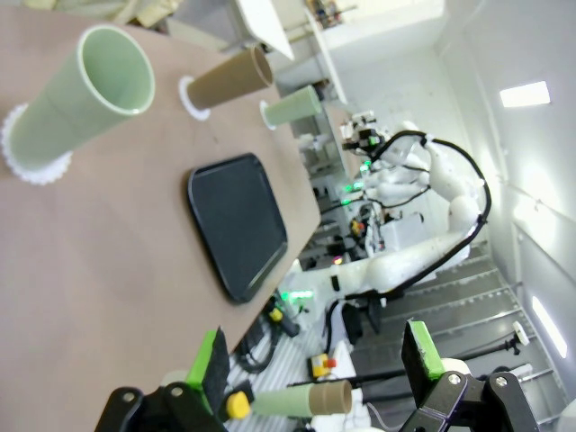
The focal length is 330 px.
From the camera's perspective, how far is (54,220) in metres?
0.29

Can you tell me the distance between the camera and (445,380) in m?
0.09

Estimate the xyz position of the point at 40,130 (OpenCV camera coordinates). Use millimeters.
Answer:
(-222, -81, 225)

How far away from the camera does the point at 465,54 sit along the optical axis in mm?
3839

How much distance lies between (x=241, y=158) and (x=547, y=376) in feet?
12.04

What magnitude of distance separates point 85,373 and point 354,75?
5569 mm

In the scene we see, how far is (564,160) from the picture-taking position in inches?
90.63

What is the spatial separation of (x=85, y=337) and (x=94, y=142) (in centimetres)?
24.1

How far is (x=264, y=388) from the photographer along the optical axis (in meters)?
0.83

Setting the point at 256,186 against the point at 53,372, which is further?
the point at 256,186

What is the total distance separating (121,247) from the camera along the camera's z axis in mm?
375

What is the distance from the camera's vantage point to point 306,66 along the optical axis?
3.90m

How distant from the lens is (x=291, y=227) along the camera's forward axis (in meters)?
0.93

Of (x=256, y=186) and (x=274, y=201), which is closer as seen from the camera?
(x=256, y=186)

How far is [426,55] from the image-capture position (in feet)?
15.32

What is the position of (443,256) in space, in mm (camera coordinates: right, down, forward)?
(487, 110, 943)

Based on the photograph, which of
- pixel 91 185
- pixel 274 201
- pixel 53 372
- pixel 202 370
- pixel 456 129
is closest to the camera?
pixel 202 370

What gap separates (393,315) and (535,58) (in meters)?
3.89

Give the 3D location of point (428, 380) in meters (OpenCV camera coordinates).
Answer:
(0.050, 0.057, 0.100)

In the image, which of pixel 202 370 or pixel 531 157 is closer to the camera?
pixel 202 370

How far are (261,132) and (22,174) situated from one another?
0.71 meters

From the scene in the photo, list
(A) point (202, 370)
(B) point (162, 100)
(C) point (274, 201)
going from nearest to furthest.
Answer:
(A) point (202, 370), (B) point (162, 100), (C) point (274, 201)

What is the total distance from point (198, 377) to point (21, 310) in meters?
0.25
